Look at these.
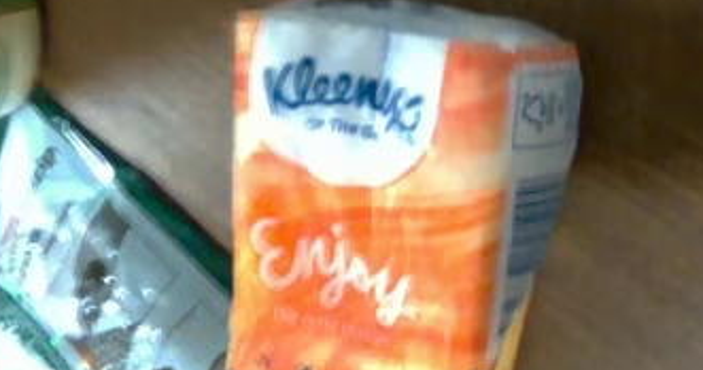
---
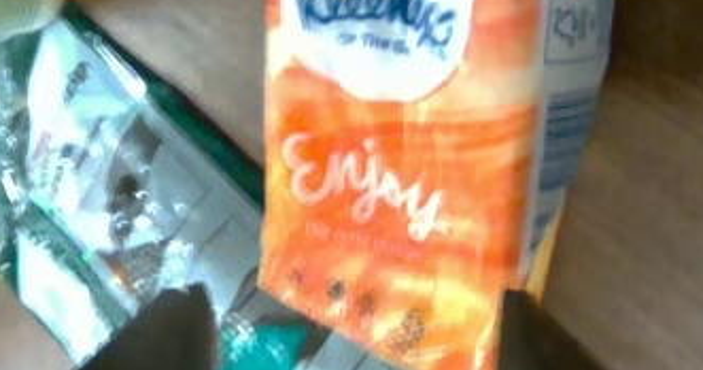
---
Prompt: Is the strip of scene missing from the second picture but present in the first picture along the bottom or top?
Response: Top

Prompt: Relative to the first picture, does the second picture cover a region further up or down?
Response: Down

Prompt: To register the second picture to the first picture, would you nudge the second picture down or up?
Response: Down

